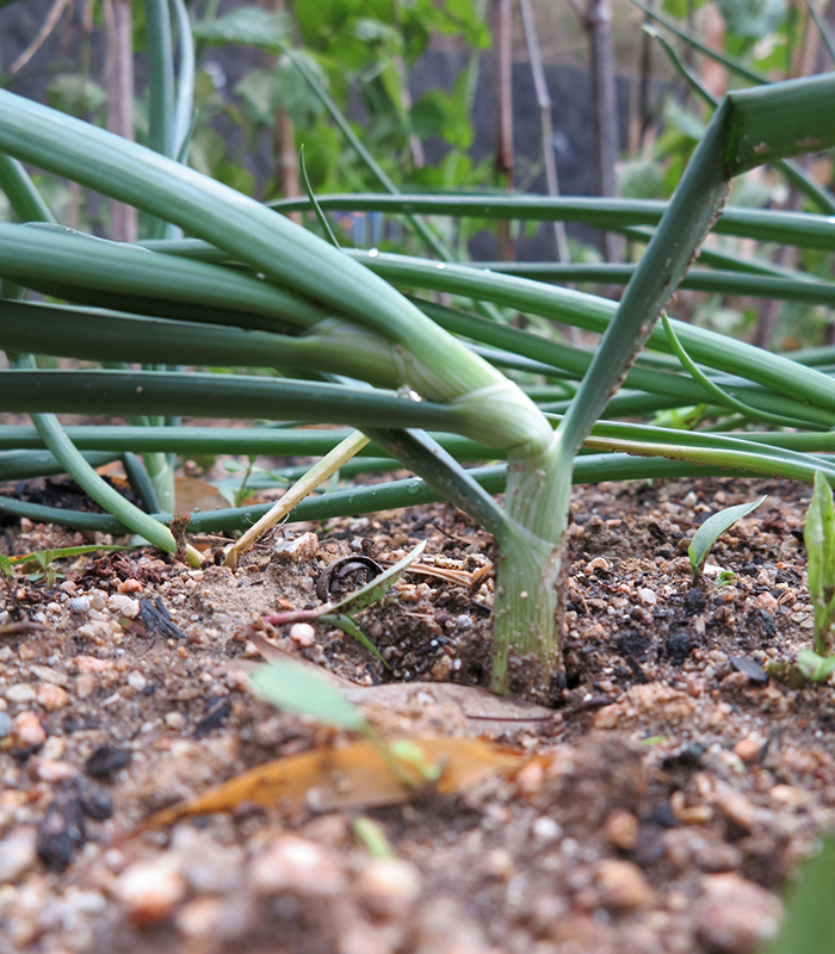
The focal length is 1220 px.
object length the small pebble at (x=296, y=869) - 0.012 m
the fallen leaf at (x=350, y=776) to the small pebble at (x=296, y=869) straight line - 0.027 m
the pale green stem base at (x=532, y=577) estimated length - 0.047 m
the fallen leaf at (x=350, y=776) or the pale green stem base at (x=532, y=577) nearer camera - the fallen leaf
